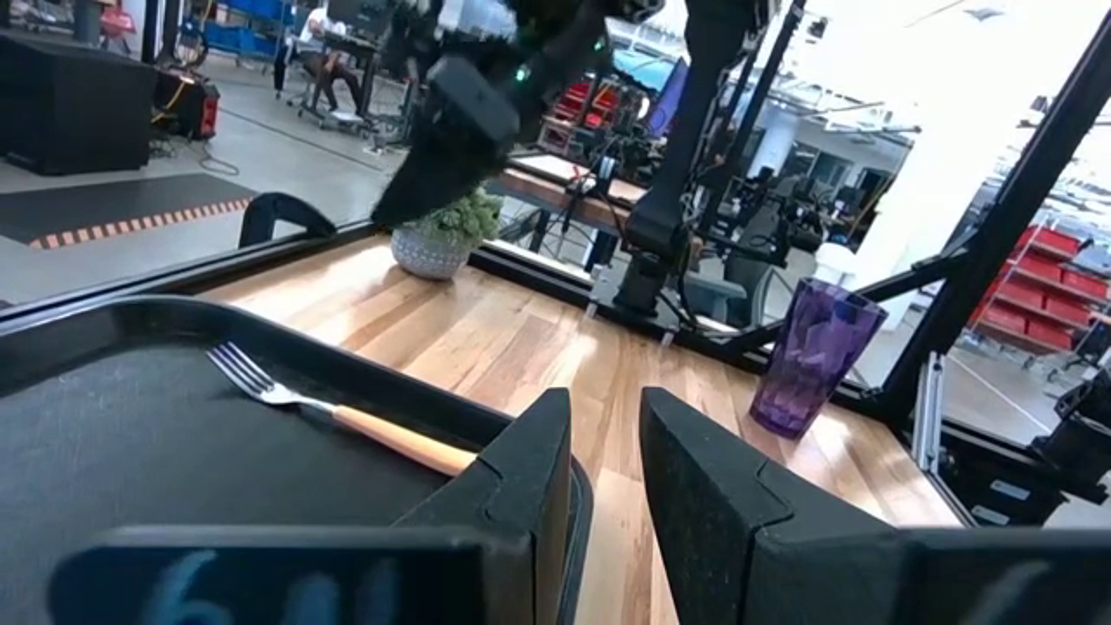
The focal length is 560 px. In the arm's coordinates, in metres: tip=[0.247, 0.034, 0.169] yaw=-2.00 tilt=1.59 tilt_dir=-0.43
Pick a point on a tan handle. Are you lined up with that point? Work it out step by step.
Tan handle: pixel (445, 459)
Where the gripper would land if lowered vertically: below the image
Gap right in the image: about -0.034 m
Gap up in the image: about 0.216 m
Image right, in the arm's axes = (cos(yaw), sin(yaw)) = (cos(-2.00), sin(-2.00)) = (-0.416, -0.909)
Image up, in the arm's axes = (-sin(yaw), cos(yaw)) = (0.909, -0.416)
Move = gap right * image right + gap up * image up = -0.034 * (-0.416, -0.909) + 0.216 * (0.909, -0.416) = (0.210, -0.059) m
New position = tip + move = (0.247, 0.034) + (0.210, -0.059) = (0.457, -0.025) m
Distance to move = sqrt(0.210^2 + (-0.059)^2) = 0.218 m
Lined up (within 0.02 m)? 0.218 >= 0.02, so no
